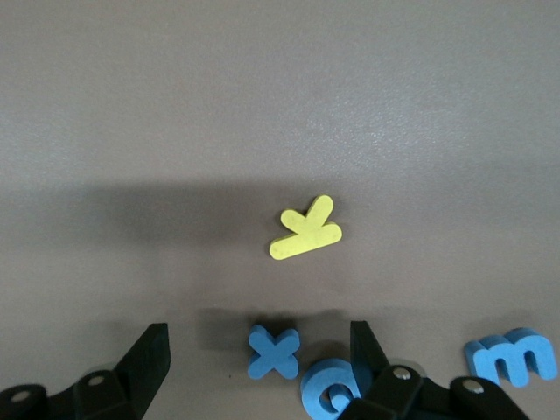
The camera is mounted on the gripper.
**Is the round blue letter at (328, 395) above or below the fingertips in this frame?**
below

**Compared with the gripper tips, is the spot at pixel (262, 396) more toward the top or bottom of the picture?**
bottom

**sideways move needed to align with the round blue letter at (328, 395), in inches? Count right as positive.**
1.3

